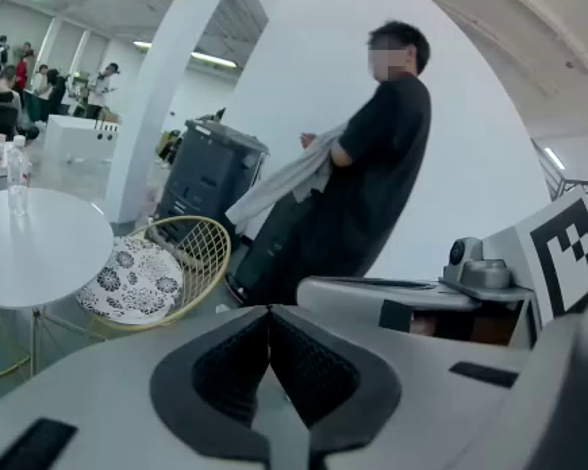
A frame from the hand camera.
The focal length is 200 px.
Which of these two is further from the camera: point <104, 238>, point <425, 174>? Answer in JSON.

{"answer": "point <425, 174>"}

how far is point <146, 89> from point <310, 170> in real life
(Unit: centimetres) Answer in JSON.

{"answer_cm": 131.8}

Where along the depth axis is point <310, 170>, counting from the camera? (Unit: centimetres) Answer in JSON.

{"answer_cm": 76.3}

How distant is point <316, 76> from point <130, 165>? (Unit: centimetres) Answer in JSON.

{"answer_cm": 171.8}

Between point <146, 89> and point <130, 165>, which is nearer the lens? Answer in JSON.

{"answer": "point <146, 89>"}

Depth of point <276, 222> from the viewer? (Unit: centimetres) Answer in JSON.

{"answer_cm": 127.0}

